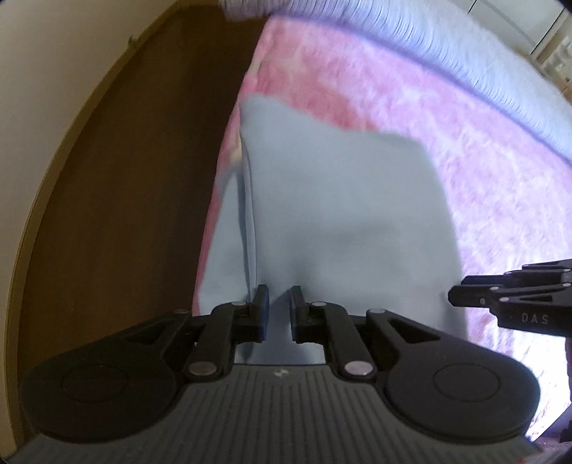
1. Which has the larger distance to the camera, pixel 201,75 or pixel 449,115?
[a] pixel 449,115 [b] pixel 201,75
[b] pixel 201,75
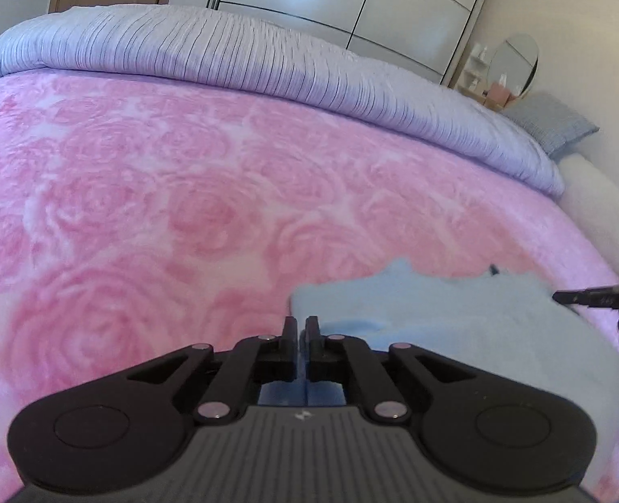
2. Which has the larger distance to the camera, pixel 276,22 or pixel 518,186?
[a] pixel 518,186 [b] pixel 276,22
[b] pixel 276,22
